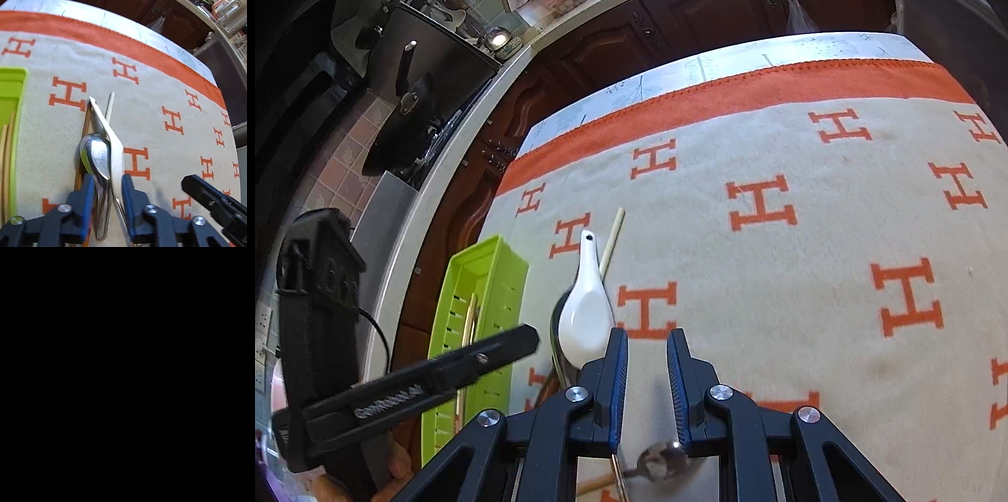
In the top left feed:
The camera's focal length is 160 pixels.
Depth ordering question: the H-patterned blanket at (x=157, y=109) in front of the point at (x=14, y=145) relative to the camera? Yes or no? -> No
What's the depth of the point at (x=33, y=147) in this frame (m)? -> 0.15 metres
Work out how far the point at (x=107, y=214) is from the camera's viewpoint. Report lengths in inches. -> 6 inches
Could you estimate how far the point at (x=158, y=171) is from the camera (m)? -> 0.21 metres
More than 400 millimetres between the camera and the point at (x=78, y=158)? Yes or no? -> No
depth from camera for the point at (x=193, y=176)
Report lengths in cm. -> 14 centimetres
